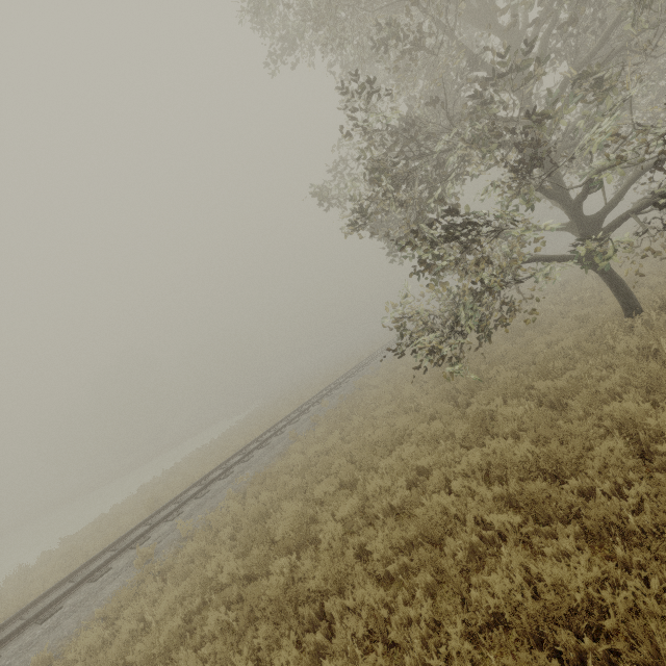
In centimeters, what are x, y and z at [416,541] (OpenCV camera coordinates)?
(138, 344, 549)

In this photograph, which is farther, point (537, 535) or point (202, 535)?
point (202, 535)

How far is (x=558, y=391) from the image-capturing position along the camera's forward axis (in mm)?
7402

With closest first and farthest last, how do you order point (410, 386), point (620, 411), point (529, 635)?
point (529, 635) < point (620, 411) < point (410, 386)

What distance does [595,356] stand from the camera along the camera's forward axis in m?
8.61

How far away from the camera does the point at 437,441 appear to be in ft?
28.9

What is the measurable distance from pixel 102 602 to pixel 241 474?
566cm

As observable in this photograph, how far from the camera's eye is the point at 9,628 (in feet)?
30.1

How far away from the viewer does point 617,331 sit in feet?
28.5

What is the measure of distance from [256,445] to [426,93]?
15745 mm

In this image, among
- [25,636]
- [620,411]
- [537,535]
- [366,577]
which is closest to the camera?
[537,535]

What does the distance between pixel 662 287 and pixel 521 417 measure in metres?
7.37

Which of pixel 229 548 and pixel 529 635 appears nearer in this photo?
pixel 529 635

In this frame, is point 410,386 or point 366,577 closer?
point 366,577

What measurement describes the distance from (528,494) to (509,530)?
1.83ft

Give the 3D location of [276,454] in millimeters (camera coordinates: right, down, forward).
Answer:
(-2416, 5165, 14188)

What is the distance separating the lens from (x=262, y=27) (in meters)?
11.9

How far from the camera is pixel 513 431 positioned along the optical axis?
723cm

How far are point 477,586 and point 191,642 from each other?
4.90 metres
